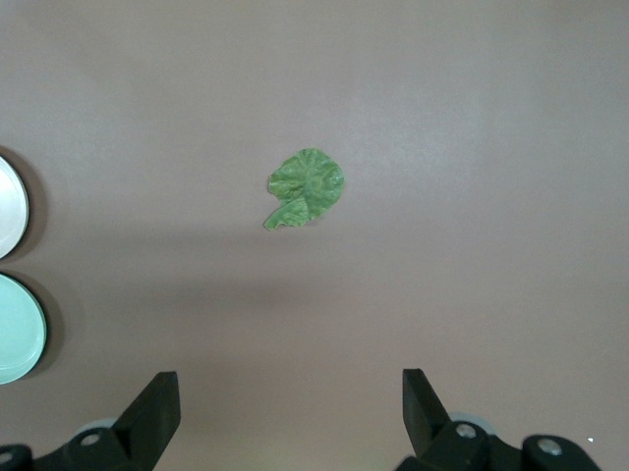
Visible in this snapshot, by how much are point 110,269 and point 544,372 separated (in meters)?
0.742

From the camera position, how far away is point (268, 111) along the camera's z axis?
583 mm

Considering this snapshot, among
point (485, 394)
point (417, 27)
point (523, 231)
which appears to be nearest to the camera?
point (417, 27)

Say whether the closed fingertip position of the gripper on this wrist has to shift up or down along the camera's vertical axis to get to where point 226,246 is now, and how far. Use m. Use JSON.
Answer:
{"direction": "up", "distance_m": 0.044}

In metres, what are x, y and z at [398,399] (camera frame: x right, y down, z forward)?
(0.139, 0.277, 0.643)

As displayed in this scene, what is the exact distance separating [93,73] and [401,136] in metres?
0.485

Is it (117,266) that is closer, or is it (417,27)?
(417,27)

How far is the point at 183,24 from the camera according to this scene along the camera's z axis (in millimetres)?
568

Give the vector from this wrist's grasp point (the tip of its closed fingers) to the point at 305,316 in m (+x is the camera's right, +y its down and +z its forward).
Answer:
(-0.008, 0.071, 0.463)

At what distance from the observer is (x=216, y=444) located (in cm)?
66.7

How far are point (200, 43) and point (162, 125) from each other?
136mm

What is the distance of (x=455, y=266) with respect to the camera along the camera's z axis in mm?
607

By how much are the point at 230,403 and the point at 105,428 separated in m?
0.597

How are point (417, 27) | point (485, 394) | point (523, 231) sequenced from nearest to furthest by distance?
point (417, 27), point (523, 231), point (485, 394)

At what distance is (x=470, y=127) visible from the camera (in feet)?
1.887

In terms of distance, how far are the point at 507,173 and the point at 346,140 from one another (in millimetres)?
254

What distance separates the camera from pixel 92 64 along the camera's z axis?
581 mm

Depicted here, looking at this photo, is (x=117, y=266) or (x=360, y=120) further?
(x=117, y=266)

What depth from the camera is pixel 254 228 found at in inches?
23.98

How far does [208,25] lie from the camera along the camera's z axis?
567 mm

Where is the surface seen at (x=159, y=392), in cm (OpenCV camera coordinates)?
(-5.5, 5.4, 13.1)

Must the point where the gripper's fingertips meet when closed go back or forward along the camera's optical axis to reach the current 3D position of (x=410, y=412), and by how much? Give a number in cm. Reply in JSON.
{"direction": "back", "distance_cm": 2.6}

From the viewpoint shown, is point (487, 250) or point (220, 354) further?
point (220, 354)

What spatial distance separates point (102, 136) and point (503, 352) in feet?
2.418

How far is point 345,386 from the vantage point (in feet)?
2.109

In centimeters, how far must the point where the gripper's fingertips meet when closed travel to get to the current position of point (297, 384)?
51.8

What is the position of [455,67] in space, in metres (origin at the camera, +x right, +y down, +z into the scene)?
(0.207, -0.254, 0.563)
